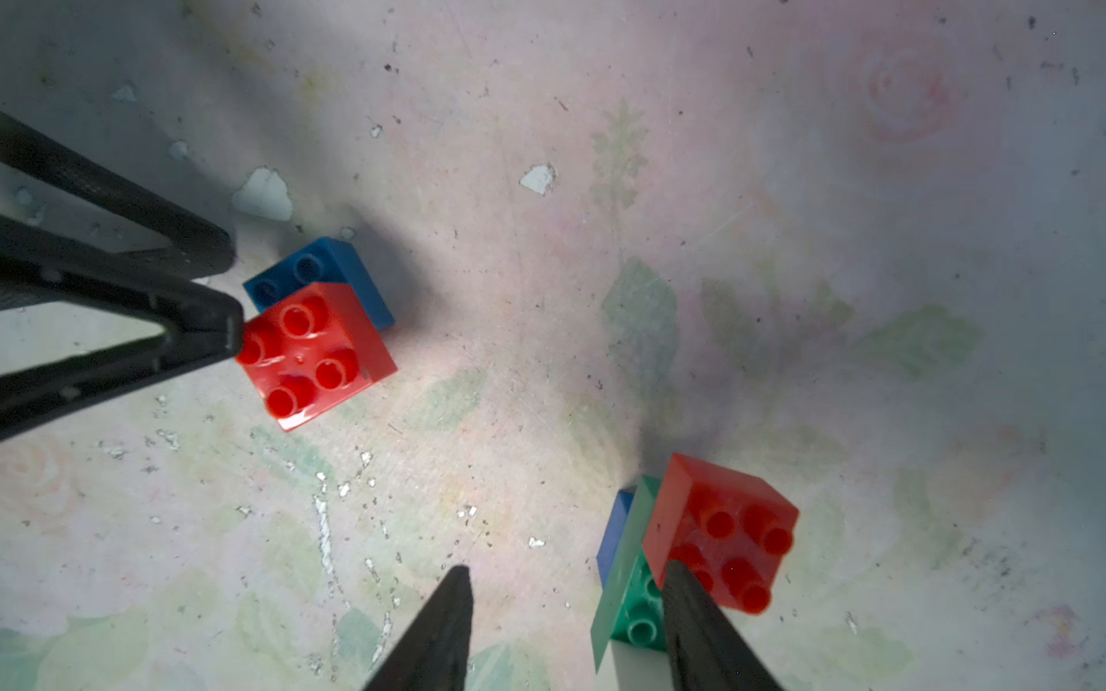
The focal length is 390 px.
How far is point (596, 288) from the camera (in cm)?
15.3
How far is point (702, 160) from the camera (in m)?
0.149
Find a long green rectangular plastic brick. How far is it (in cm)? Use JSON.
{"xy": [631, 610], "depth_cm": 12.9}
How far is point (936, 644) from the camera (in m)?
0.180
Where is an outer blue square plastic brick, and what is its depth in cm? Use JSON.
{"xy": [616, 524], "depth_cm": 15.4}
